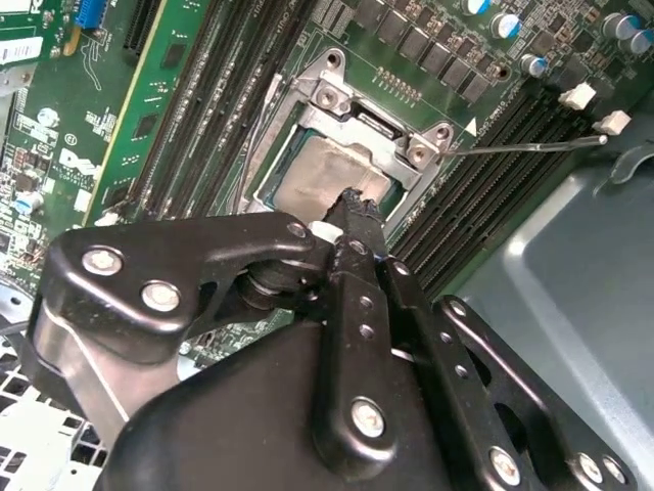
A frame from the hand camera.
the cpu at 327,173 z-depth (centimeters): 17.8
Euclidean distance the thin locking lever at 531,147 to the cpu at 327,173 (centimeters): 8.1
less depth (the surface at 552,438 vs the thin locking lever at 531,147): surface at 552,438
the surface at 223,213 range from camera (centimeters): 19.6
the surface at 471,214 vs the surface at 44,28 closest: surface at 44,28
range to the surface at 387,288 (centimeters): 11.4
